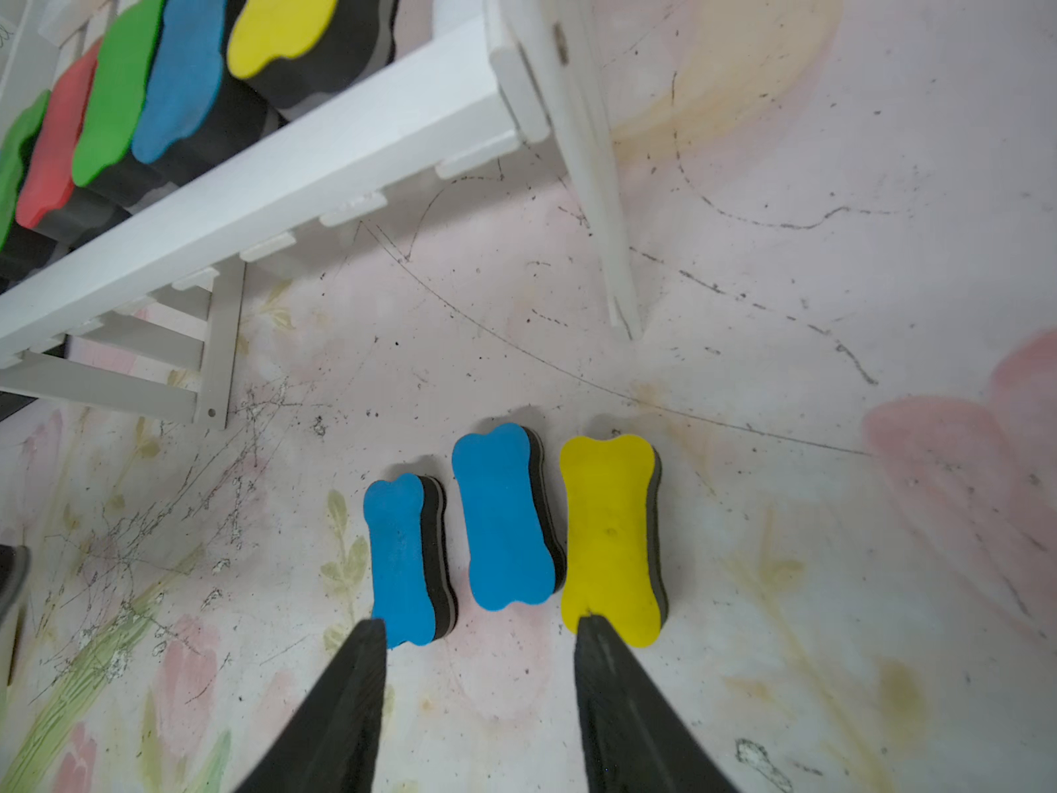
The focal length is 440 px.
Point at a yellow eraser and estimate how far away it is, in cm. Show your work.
Position in the image: (611, 472)
Edges: (567, 541), (657, 540)
Size in pixels = sqrt((657 - 567)^2 + (541 - 540)^2) = 90 px
True size: about 3.3 cm
Depth = focal length * true size / size in pixels = 440 * 3.3 / 90 = 16.1 cm
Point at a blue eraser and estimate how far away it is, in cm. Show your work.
Position in the image: (497, 460)
Edges: (465, 523), (547, 509)
Size in pixels = sqrt((547 - 465)^2 + (523 - 509)^2) = 83 px
True size: about 3.7 cm
Depth = focal length * true size / size in pixels = 440 * 3.7 / 83 = 19.6 cm
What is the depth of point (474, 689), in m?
0.199
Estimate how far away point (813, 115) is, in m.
0.189
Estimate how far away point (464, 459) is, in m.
0.206
